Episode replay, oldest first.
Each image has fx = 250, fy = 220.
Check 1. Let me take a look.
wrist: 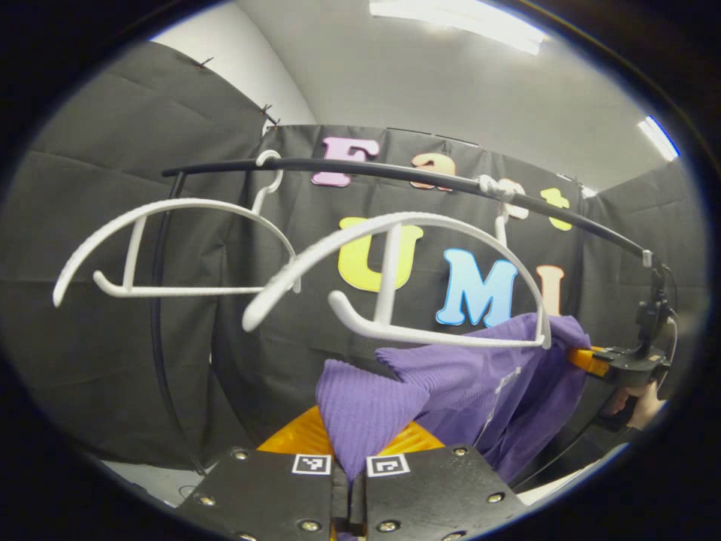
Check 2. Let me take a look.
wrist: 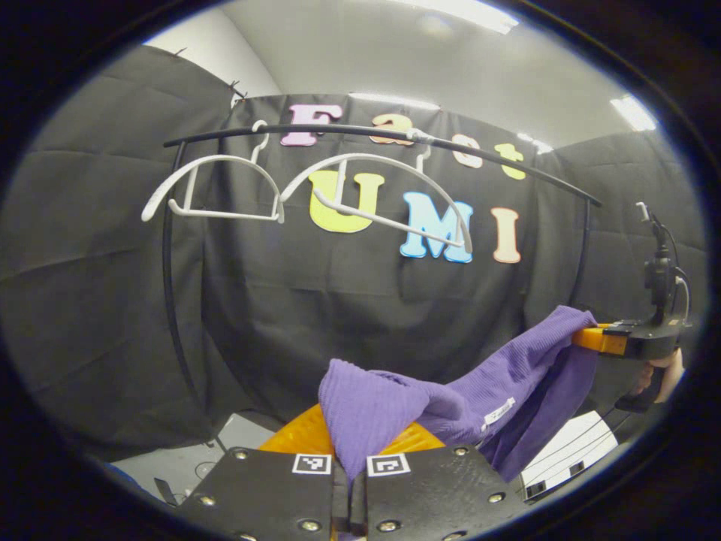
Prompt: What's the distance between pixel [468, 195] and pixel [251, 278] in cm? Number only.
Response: 107.7

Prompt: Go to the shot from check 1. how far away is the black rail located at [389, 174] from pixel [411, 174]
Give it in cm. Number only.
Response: 2.5

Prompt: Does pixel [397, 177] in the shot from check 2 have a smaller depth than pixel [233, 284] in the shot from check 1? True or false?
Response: False.

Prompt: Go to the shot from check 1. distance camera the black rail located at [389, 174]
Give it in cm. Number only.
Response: 24.4

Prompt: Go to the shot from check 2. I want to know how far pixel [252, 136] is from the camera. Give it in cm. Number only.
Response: 90.2

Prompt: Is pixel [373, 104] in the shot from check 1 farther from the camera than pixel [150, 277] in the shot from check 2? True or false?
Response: True.

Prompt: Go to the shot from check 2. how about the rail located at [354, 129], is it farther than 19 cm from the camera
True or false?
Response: True.

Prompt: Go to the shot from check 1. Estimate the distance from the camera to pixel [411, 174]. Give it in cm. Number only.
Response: 23.9

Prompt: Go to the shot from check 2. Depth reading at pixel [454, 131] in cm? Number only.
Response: 107.6

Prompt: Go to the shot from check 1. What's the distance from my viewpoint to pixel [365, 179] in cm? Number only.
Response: 102.0

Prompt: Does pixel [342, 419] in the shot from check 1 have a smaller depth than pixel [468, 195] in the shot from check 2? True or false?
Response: True.

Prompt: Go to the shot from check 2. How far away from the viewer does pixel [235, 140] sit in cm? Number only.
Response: 86.0

